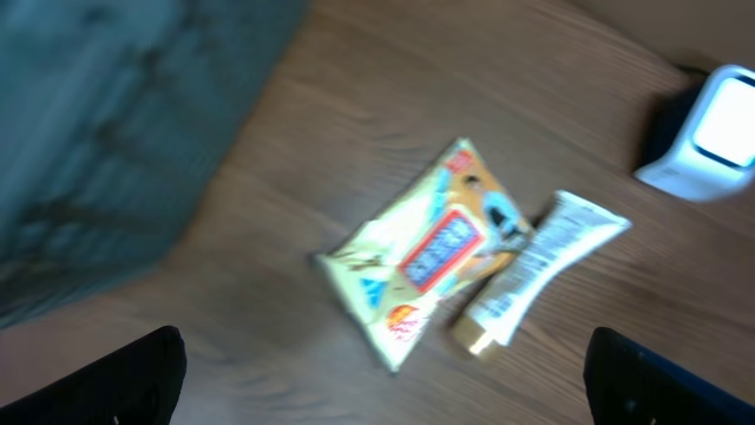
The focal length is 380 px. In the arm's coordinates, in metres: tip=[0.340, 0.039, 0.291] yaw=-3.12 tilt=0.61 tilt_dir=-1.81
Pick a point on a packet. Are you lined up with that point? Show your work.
Packet: at (450, 234)
Where the gripper would land if lowered straight down: (325, 284)
Offset right in the image ≈ 0.117 m
Offset up in the image ≈ 0.049 m
Image right, in the arm's axes = (cos(yaw), sin(yaw)) = (cos(-3.12), sin(-3.12)) = (-1.000, -0.022)
Image up, in the arm's axes = (-sin(yaw), cos(yaw)) = (0.022, -1.000)
Move = offset right * image right + offset up * image up = 0.117 * (-1.000, -0.022) + 0.049 * (0.022, -1.000) = (-0.116, -0.052) m
Target = tip + move = (0.340, 0.039) + (-0.116, -0.052) = (0.224, -0.013) m
Length of the move = sqrt((-0.116)^2 + (-0.052)^2) = 0.127 m
Lined up (within 0.02 m)? 0.127 >= 0.02, so no
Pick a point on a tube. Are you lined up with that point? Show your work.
Tube: at (580, 224)
Where the gripper would land if lowered straight down: (325, 284)
Offset right in the image ≈ 0.255 m
Offset up in the image ≈ 0.061 m
Image right, in the arm's axes = (cos(yaw), sin(yaw)) = (cos(-3.12), sin(-3.12)) = (-1.000, -0.022)
Image up, in the arm's axes = (-sin(yaw), cos(yaw)) = (0.022, -1.000)
Move = offset right * image right + offset up * image up = 0.255 * (-1.000, -0.022) + 0.061 * (0.022, -1.000) = (-0.254, -0.067) m
Target = tip + move = (0.340, 0.039) + (-0.254, -0.067) = (0.086, -0.028) m
Length of the move = sqrt((-0.254)^2 + (-0.067)^2) = 0.263 m
Lined up (within 0.02 m)? 0.263 >= 0.02, so no
